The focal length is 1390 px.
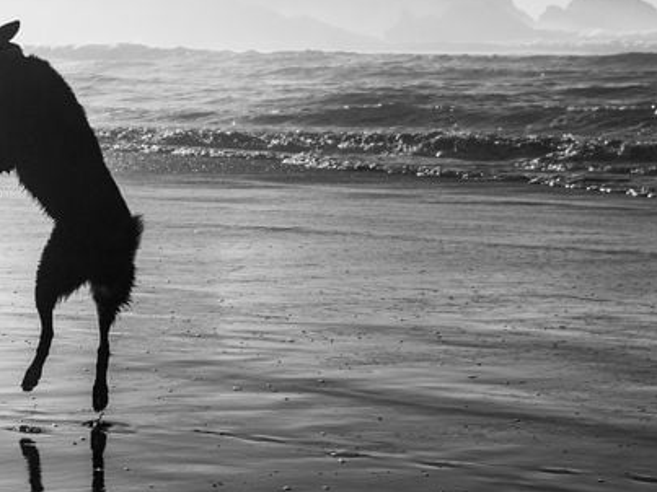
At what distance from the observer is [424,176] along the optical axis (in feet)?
61.8

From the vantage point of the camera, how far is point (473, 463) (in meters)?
4.78

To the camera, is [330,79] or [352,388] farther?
[330,79]

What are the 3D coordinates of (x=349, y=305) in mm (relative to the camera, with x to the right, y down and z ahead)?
(117, 347, 8287)

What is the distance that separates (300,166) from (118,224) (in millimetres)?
14798

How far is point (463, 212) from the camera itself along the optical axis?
1413 cm

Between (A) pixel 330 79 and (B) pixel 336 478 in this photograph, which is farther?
(A) pixel 330 79

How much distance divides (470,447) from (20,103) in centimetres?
233

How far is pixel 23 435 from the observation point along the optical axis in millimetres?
4960

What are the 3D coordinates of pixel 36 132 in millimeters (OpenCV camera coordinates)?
(-1233, -478, 5784)

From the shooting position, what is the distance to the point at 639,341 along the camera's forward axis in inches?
288

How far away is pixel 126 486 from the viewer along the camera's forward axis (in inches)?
171

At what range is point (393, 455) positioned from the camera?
485 cm

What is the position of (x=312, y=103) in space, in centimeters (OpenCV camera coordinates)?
(-33, -286, 2800)

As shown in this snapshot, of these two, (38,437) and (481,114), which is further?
(481,114)

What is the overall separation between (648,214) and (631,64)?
21228mm

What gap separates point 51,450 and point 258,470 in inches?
29.3

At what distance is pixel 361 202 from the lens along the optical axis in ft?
49.5

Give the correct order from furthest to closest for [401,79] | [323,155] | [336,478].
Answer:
[401,79] → [323,155] → [336,478]

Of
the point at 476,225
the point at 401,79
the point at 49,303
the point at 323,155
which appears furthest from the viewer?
the point at 401,79

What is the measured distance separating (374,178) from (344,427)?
13.5m

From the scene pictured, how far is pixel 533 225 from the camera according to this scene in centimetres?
1295

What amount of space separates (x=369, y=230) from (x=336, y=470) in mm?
7835
